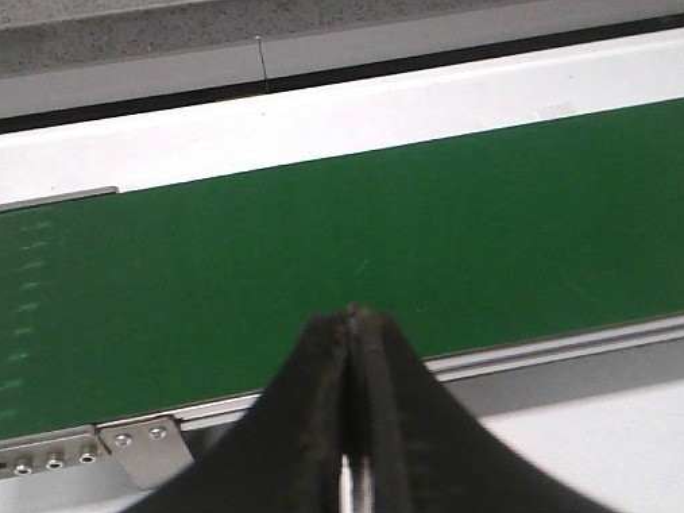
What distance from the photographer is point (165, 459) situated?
336 mm

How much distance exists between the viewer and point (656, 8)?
570mm

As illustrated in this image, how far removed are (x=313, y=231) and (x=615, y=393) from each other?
18.9 cm

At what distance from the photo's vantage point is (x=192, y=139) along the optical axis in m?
0.533

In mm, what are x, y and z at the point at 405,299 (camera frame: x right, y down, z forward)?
(32, 21, 338)

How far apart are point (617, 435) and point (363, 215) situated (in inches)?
6.97

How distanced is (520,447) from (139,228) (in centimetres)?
24.1

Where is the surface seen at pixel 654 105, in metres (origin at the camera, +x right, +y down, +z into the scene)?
(0.198, -0.095, 0.416)

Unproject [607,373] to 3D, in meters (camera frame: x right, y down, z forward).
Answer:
(0.149, 0.065, 0.380)

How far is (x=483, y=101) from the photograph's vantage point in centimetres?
53.6

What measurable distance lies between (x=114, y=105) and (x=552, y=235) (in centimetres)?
38.6

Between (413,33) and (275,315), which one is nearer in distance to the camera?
(275,315)

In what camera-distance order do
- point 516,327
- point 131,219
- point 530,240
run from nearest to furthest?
point 516,327
point 530,240
point 131,219

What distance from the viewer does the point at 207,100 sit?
0.568m

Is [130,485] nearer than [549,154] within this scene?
Yes

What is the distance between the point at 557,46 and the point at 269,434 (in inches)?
22.88

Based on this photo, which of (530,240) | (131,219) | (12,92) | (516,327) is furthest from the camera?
(12,92)

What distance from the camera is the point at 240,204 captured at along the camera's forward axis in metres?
0.389

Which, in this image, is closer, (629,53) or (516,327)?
(516,327)

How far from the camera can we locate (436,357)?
0.317 m

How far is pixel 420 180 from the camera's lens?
0.391 metres

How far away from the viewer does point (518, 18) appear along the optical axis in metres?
0.551

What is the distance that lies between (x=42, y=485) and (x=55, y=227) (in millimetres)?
140
